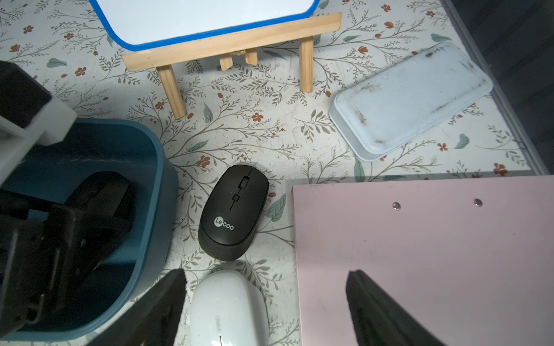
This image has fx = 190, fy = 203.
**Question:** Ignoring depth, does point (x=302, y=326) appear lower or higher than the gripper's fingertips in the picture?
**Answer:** lower

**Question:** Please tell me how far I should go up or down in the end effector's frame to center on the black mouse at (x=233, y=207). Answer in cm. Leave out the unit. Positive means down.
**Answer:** 3.3

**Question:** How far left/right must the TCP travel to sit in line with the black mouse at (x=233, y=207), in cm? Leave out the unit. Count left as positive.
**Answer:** 3.7

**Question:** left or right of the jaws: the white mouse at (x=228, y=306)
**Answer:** left

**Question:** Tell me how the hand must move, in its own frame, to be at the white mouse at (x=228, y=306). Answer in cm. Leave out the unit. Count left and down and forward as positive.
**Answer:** 3.7, 8.8, 3.9

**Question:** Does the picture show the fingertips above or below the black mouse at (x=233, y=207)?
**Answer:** below

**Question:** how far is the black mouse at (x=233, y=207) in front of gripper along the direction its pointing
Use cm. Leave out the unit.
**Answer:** 9.9

